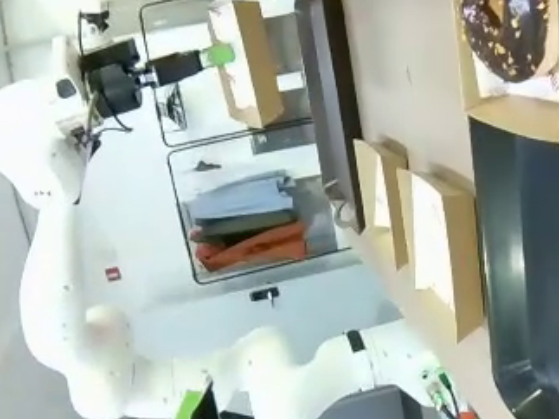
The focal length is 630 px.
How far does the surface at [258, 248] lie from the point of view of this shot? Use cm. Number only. 475
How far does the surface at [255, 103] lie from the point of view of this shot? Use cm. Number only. 68
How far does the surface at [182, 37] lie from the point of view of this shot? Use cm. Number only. 432
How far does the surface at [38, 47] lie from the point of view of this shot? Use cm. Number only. 427
